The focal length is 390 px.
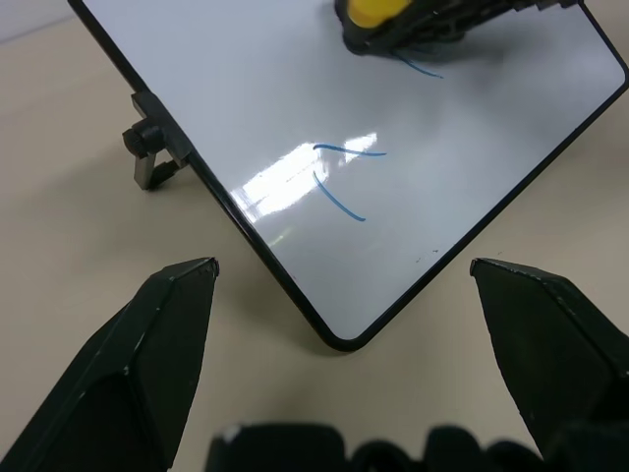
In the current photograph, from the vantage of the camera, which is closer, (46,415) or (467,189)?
(46,415)

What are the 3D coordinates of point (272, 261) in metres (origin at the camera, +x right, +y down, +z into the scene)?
(-0.017, 0.010, 0.163)

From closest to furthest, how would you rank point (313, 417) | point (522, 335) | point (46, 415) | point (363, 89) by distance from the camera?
point (46, 415) < point (522, 335) < point (313, 417) < point (363, 89)

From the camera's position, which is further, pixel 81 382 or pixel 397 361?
pixel 397 361

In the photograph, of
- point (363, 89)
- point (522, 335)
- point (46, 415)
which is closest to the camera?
point (46, 415)

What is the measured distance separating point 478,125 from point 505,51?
57 mm

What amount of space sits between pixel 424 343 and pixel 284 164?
10.0cm

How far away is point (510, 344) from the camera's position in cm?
8.6

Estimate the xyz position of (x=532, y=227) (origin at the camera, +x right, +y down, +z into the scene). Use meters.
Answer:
(0.116, -0.005, 0.205)

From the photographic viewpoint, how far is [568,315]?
0.225ft

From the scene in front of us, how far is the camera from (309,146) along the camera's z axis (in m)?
0.18

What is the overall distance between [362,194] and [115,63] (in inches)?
4.72

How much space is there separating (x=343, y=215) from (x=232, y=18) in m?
0.10

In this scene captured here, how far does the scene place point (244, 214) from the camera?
0.16 m

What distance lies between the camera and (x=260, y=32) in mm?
182

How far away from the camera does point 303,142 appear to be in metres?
0.18

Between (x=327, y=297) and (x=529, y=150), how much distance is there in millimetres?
149

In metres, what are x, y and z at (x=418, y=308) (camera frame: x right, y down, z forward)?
(0.048, 0.033, 0.181)

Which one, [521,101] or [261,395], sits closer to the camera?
[261,395]

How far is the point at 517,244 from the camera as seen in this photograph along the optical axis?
20.0 centimetres

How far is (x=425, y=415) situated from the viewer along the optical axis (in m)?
0.15

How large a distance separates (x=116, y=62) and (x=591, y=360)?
0.611ft

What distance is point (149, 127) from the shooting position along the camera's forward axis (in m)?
0.15
